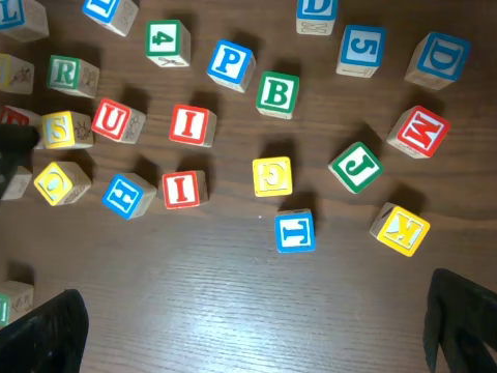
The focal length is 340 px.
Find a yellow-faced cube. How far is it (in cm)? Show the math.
Location: (271, 169)
Opposite edges: (271, 158), (274, 195)
Apparent span = √((274 − 271)² + (195 − 158)²) = 37 px
Physical span ≈ 2.9 cm
Depth = focal length × physical span ÷ apparent span = 340 × 2.9 ÷ 37 = 26.6 cm
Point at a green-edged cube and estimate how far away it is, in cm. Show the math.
Location: (356, 167)
Opposite edges: (340, 181), (372, 154)
Apparent span = √((372 − 340)² + (181 − 154)²) = 42 px
Physical span ≈ 3.1 cm
Depth = focal length × physical span ÷ apparent span = 340 × 3.1 ÷ 42 = 25.1 cm
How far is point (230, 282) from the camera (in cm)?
31.1
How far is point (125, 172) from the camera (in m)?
0.322
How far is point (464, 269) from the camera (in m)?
0.279
